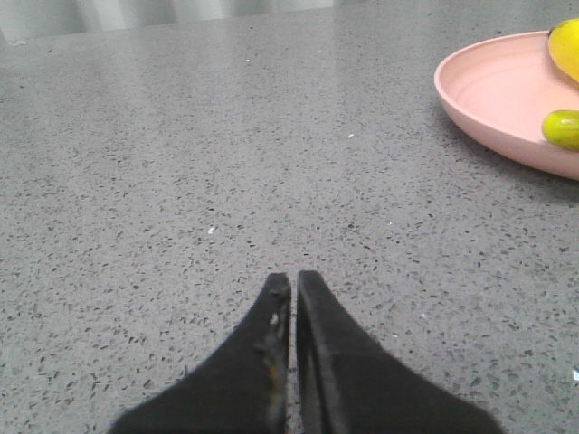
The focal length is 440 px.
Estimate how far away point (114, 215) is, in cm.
24.5
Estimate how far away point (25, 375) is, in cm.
16.4
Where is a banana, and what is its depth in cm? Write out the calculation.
Position in the image: (563, 129)
Edge pixels: (560, 110), (560, 146)
Apparent size = 146 - 110 = 36 px
True size ≈ 1.5 cm
Distance from the camera = focal length · true size / apparent size = 440 · 1.5 / 36 = 18.3 cm
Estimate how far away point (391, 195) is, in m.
0.23
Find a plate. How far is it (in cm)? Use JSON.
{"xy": [493, 90], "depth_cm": 31.5}
